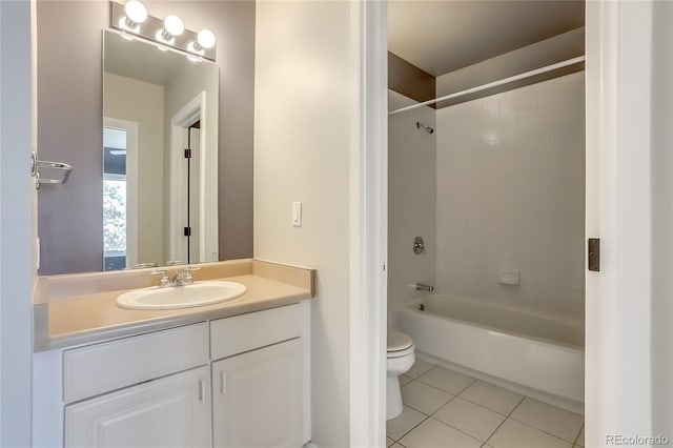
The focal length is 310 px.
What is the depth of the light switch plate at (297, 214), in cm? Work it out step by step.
Opposite edges: (296, 201), (296, 226)
Actual size ≈ 12.7 cm
Apparent size = 226 − 201 = 25 px
Depth = focal length × actual size / apparent size = 310 × 12.7 / 25 = 157.5 cm
